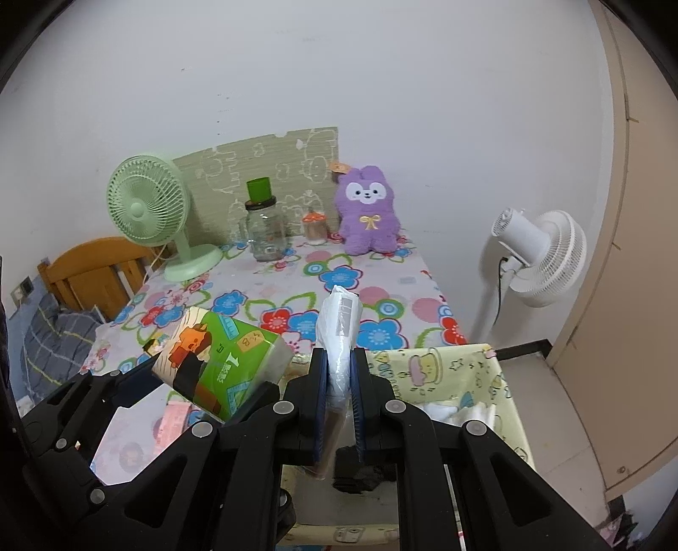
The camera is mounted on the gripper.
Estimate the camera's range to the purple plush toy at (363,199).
Approximately 54.7 centimeters
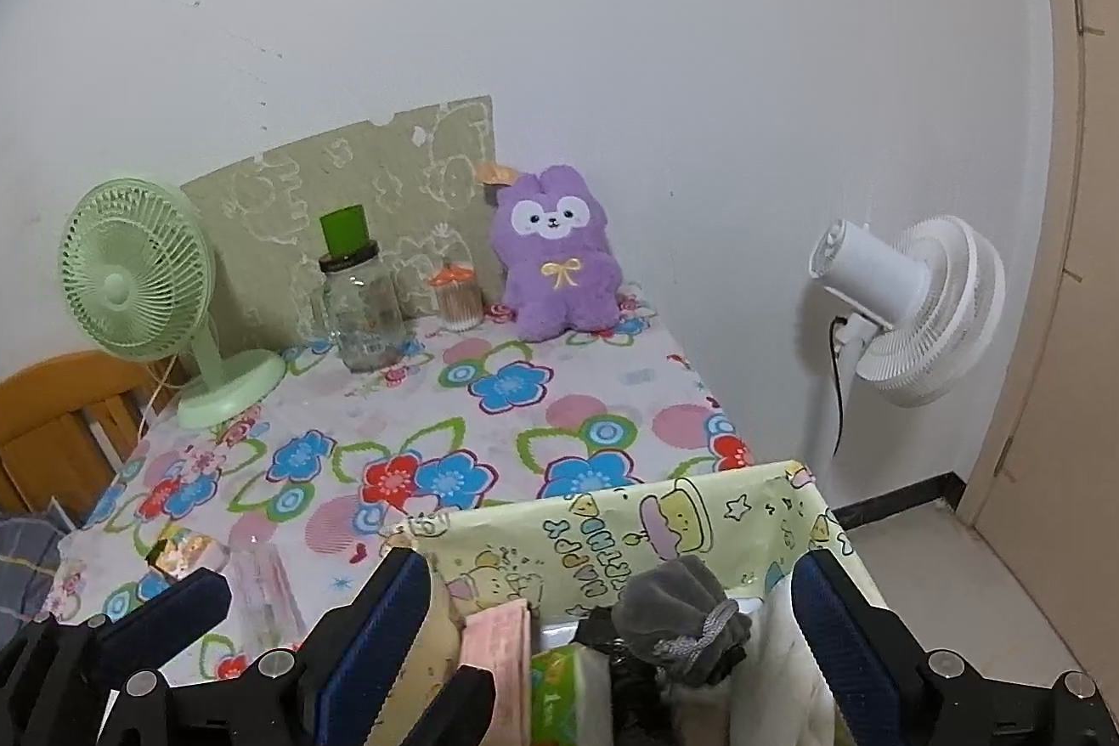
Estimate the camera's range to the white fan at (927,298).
Approximately 58.8 centimeters
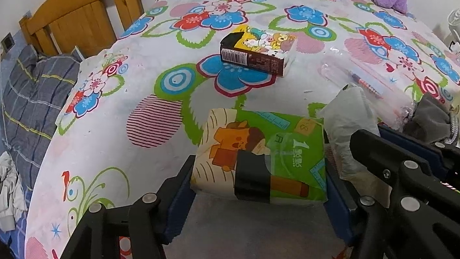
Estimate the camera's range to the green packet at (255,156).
Approximately 10.3 centimeters
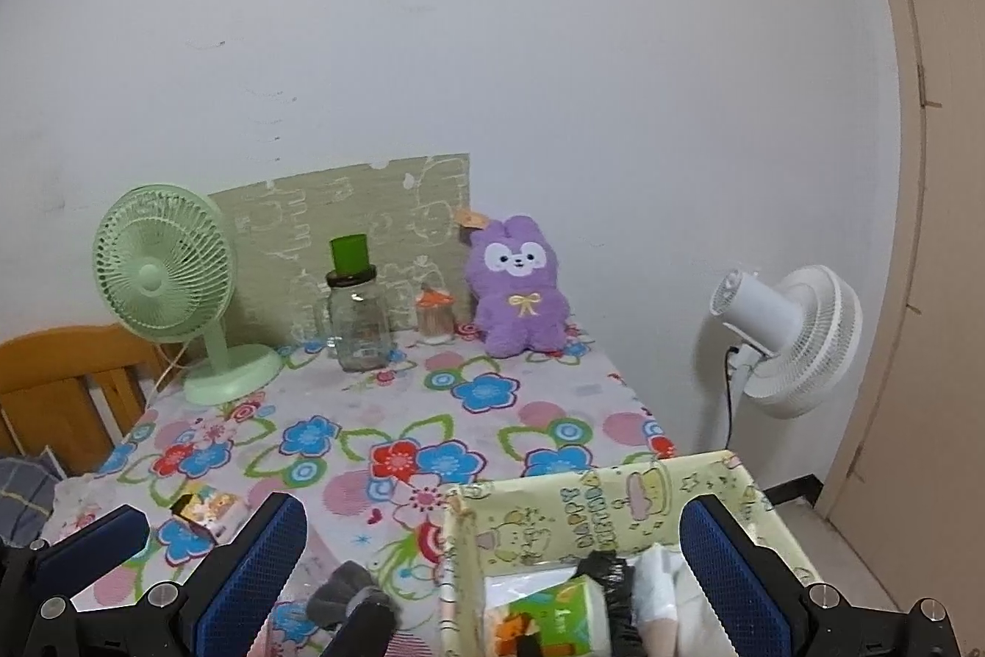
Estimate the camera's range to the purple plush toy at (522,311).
Approximately 62.1 centimeters
